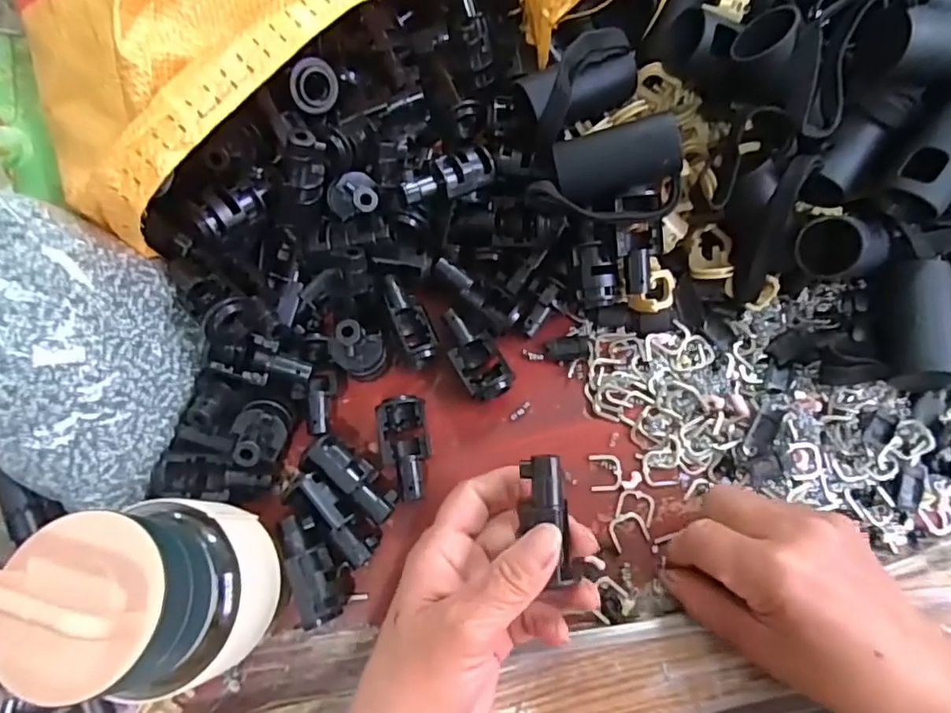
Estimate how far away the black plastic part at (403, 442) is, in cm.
30.9
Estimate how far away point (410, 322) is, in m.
0.31
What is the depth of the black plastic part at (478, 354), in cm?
31.8
